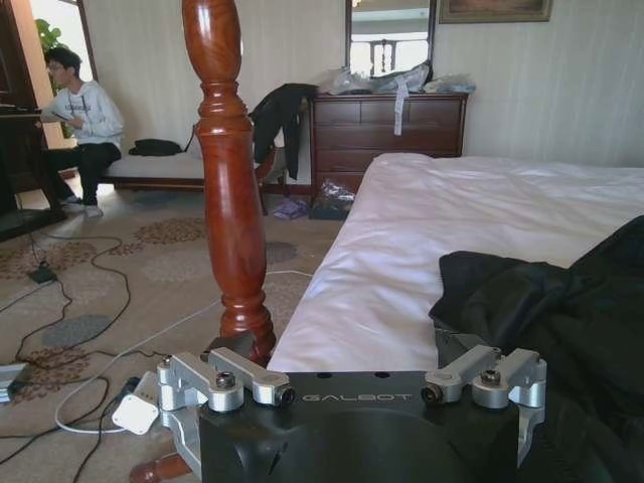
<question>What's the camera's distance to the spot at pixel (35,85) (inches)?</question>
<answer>The camera is 156.5 inches from the spot at pixel (35,85).</answer>
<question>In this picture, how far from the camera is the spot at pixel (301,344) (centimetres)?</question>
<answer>It's 41.5 centimetres away.</answer>
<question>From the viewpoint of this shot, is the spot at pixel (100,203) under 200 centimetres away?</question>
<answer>no</answer>
